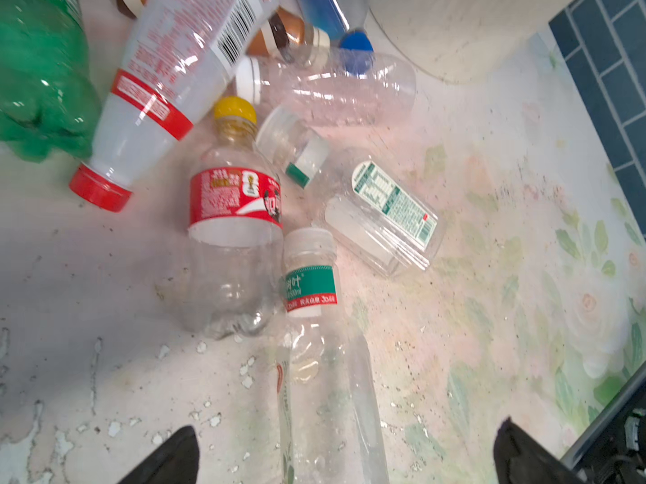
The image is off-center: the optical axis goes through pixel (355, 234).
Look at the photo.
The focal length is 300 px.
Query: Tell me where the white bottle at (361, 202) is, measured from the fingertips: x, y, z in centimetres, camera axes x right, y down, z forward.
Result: 1.3, -9.2, 13.1
